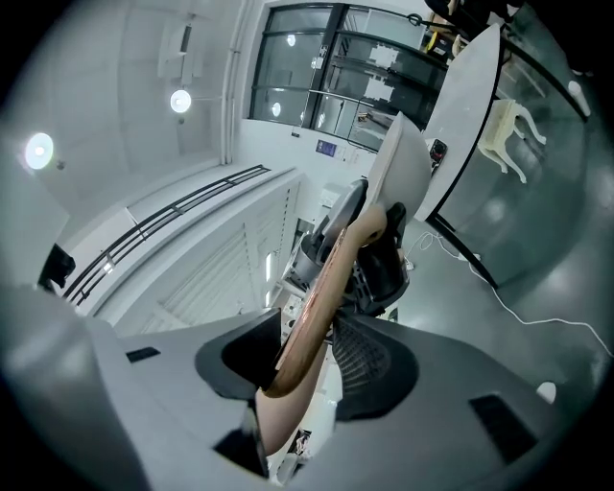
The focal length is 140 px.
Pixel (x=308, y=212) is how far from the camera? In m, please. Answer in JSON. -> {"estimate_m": 3.58}
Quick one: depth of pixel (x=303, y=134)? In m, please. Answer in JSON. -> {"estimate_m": 2.52}
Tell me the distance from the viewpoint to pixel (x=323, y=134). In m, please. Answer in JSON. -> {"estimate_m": 2.40}
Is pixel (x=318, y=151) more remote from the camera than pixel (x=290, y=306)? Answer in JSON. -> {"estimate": false}
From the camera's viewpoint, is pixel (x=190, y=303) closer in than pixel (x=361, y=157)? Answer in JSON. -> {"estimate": true}
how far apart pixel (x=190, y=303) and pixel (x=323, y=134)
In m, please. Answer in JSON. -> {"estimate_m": 3.60}
